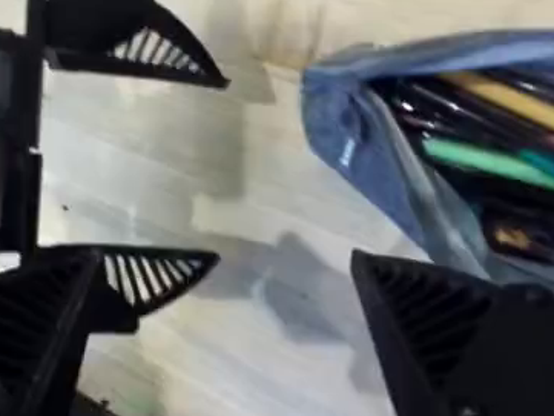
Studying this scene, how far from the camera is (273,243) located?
1.262 ft

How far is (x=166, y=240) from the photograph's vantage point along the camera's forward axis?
1.356 ft

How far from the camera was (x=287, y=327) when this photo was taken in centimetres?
38.1

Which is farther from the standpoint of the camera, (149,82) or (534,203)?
(149,82)

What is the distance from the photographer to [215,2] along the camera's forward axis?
1.318 ft

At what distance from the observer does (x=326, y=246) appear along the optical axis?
1.223 feet

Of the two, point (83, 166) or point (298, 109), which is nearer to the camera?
point (298, 109)

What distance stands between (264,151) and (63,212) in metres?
0.181

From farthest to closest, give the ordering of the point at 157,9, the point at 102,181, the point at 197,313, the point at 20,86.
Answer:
the point at 102,181
the point at 197,313
the point at 157,9
the point at 20,86

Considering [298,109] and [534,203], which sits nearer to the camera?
[534,203]

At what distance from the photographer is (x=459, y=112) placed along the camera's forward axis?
0.303 m

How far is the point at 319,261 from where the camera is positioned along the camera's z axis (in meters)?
0.374

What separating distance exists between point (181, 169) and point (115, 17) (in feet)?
0.495

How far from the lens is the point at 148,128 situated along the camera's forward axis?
420mm

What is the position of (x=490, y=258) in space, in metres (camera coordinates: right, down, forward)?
(0.099, 0.024, 0.274)

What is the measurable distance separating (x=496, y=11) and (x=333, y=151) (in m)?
0.124

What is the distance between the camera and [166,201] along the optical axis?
414 mm

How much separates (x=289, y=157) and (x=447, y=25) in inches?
4.90

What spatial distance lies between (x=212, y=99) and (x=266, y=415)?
22.5cm

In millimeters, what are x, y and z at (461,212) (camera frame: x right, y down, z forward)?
(88, 2, 281)

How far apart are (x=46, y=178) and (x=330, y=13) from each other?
0.855 feet

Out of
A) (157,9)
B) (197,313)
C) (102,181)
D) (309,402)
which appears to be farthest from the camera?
(102,181)

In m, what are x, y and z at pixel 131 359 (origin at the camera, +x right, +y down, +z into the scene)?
(-0.113, 0.117, 0.423)
